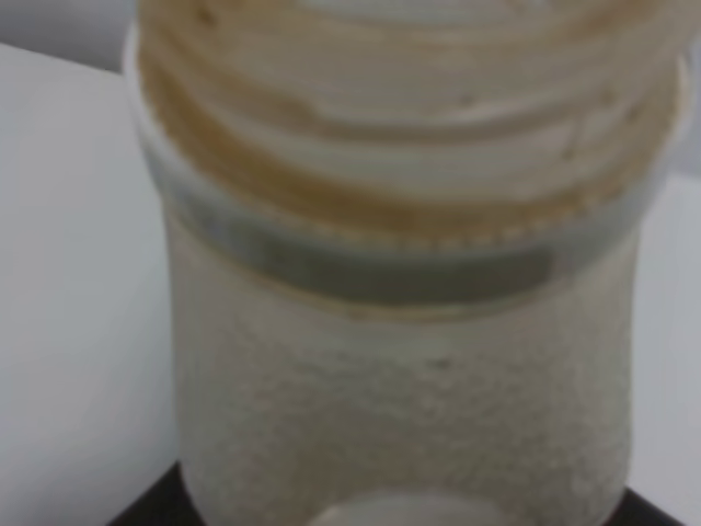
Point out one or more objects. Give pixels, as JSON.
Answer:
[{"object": "bottle", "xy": [394, 330]}]

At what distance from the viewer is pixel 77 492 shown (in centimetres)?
18.4

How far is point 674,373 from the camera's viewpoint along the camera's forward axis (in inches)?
7.76

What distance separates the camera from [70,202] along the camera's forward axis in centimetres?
26.7

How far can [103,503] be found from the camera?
18.1 centimetres

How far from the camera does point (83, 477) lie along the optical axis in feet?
0.614

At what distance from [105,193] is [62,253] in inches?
1.33

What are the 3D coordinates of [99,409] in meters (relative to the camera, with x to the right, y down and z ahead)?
(-0.075, 0.043, 0.202)

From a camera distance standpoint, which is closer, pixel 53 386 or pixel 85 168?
pixel 53 386

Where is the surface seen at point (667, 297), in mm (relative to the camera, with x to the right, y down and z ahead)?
(103, 10, 215)

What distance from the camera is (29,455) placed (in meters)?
0.192

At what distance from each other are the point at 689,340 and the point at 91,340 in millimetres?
190

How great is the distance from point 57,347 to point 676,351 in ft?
0.640

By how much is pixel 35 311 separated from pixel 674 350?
20.8 cm

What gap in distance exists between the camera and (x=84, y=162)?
0.283 meters

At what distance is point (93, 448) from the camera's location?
0.193 meters
